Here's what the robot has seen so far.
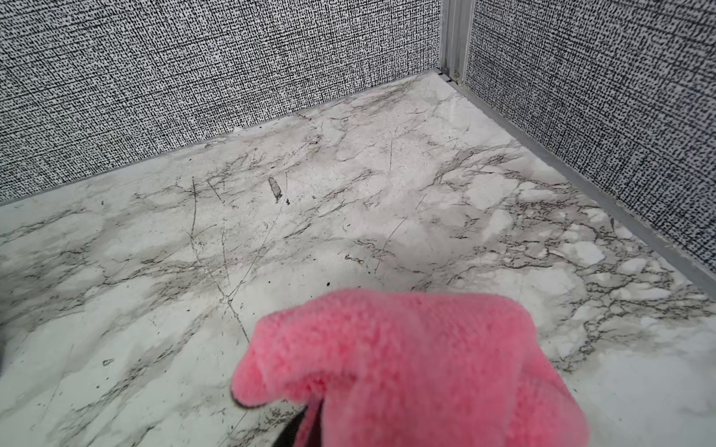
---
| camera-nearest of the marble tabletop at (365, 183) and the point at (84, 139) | marble tabletop at (365, 183) |
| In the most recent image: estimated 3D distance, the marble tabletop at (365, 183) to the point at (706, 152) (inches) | 13 |
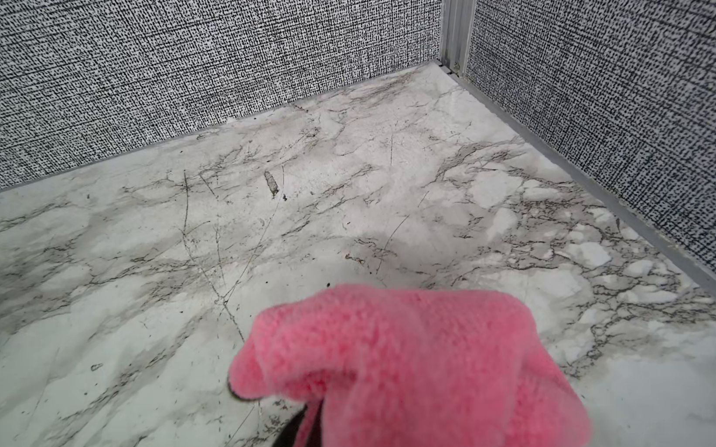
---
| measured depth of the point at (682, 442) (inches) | 7 |
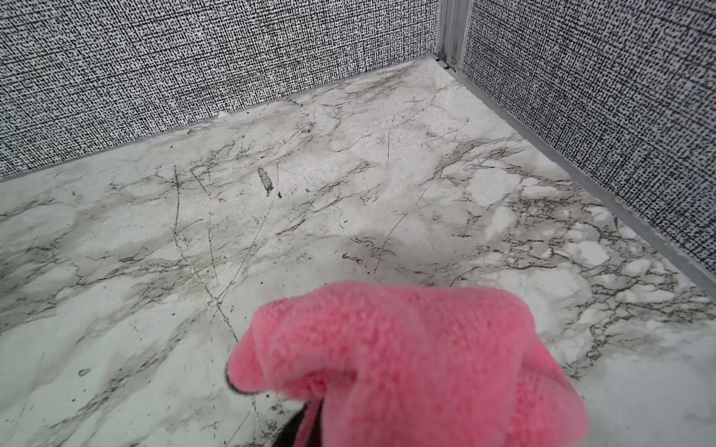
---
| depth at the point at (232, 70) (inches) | 15 |
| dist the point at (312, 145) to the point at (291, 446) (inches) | 13 |
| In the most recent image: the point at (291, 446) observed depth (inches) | 3 |
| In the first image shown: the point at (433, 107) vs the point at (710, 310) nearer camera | point at (710, 310) |
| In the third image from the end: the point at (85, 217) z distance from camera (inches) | 15 |
